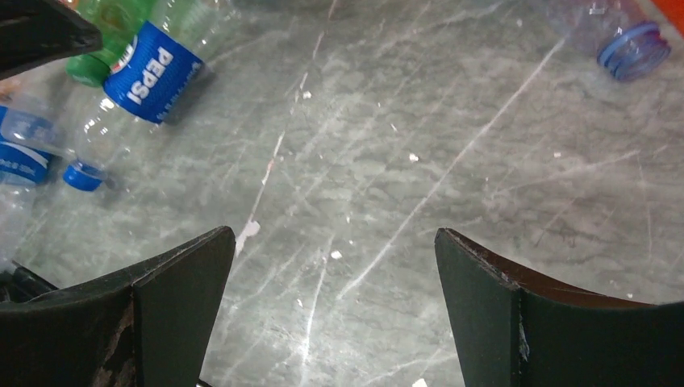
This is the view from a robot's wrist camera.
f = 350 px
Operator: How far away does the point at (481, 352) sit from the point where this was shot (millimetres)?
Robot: 99 mm
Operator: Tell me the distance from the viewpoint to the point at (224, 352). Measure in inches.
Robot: 11.1 in
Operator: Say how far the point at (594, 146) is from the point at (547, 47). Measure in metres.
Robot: 0.081 m
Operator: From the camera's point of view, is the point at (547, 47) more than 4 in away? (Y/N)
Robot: Y
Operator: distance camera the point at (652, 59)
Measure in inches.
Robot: 8.3 in
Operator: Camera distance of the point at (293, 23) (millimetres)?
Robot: 332 mm
